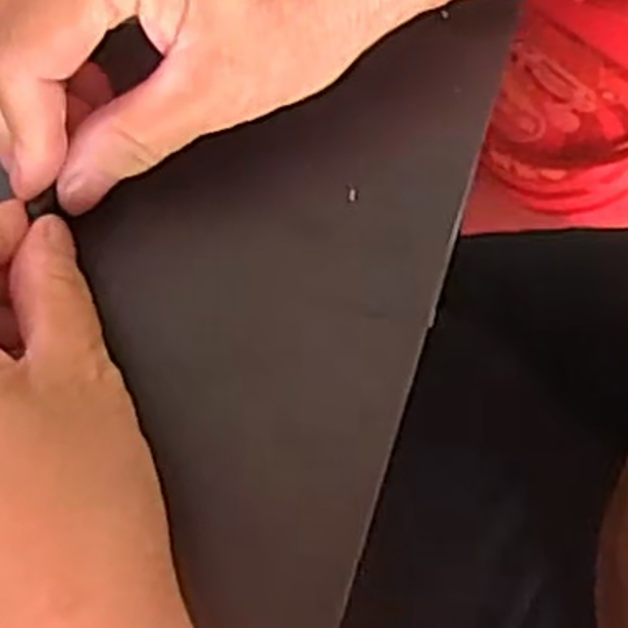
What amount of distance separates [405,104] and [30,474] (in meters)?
0.15

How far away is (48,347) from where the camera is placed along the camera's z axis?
24.9 cm

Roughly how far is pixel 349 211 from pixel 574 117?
67.6cm

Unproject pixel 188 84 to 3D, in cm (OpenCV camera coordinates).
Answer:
(-3.3, -5.9, 27.3)

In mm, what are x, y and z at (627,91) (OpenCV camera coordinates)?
(249, -180, 872)

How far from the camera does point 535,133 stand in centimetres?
97.7

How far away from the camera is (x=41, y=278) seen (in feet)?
0.87

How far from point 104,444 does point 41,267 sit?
0.181 feet

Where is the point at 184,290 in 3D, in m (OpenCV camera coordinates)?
(-0.036, -0.007, 0.297)

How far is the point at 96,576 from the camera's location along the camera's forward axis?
22.1cm

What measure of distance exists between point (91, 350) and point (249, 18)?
0.09 metres

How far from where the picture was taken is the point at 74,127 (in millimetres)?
286

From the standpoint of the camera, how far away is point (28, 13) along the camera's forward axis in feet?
0.83

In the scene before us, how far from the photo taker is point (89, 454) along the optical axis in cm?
23.3

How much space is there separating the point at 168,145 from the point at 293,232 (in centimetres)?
4.4

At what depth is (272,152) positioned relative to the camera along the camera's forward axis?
0.31m

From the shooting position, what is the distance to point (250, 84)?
271 millimetres
